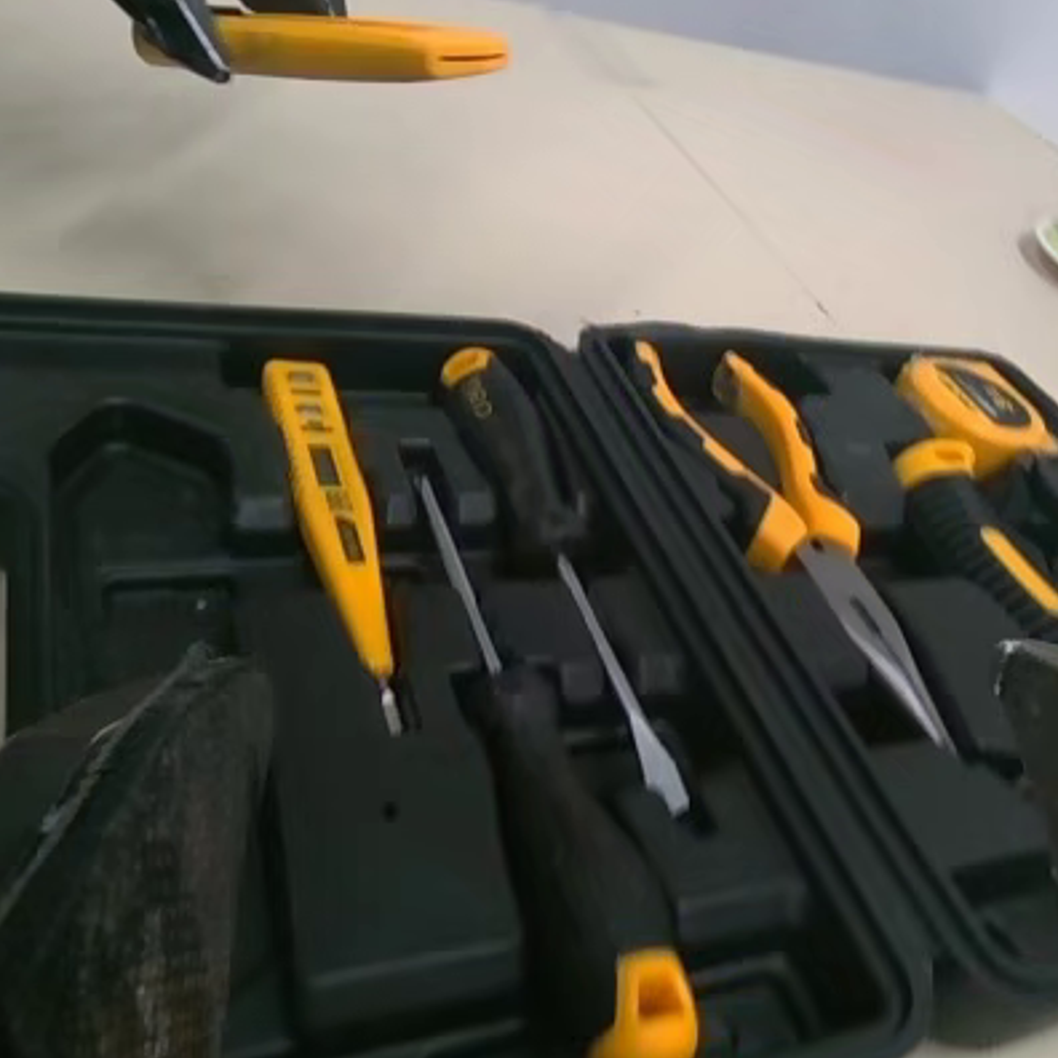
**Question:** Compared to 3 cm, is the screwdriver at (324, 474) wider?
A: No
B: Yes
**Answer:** A: No

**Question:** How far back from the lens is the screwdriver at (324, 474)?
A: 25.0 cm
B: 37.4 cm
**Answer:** A: 25.0 cm

